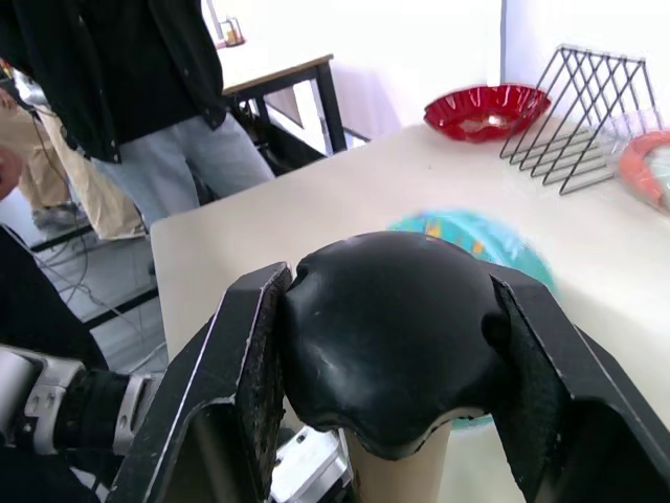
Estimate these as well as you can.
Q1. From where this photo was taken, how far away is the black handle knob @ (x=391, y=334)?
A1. 6.8 cm

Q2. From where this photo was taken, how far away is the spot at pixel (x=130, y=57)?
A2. 91.7 cm

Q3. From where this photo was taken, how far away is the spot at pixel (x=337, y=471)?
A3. 25.6 cm

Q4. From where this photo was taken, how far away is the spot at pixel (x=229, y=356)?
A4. 6.4 cm

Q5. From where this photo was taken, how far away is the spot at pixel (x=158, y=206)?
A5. 112.9 cm

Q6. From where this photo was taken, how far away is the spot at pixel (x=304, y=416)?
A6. 7.3 cm

